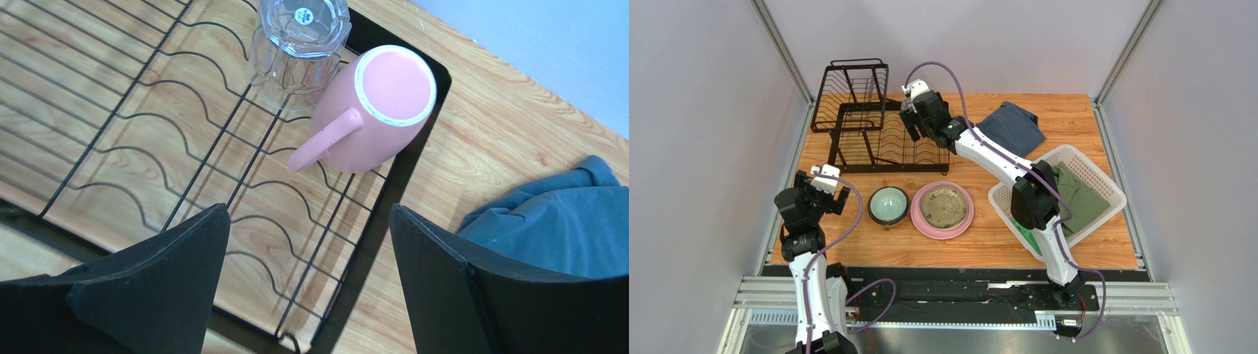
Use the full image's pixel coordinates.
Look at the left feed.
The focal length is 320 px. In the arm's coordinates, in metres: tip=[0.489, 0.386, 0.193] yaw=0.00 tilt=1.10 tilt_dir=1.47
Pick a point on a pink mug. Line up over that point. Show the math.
Pink mug: at (384, 111)
Spot straight below the gripper: (280, 227)
Gap right in the picture ≈ 0.057 m
Gap up in the picture ≈ 0.069 m
Picture right, in the arm's axes = (cos(yaw), sin(yaw)) = (cos(0.00), sin(0.00)) = (1.000, 0.000)
Picture up, in the arm's axes = (-sin(yaw), cos(yaw)) = (0.000, 1.000)
Move = gap right * picture right + gap up * picture up = 0.057 * (1.000, 0.000) + 0.069 * (0.000, 1.000) = (0.057, 0.069) m
New position = tip + move = (0.489, 0.386) + (0.057, 0.069) = (0.546, 0.455) m
Length of the move = sqrt(0.057^2 + 0.069^2) = 0.089 m
Lined up to begin with (within 0.02 m)? 0.089 >= 0.02, so no
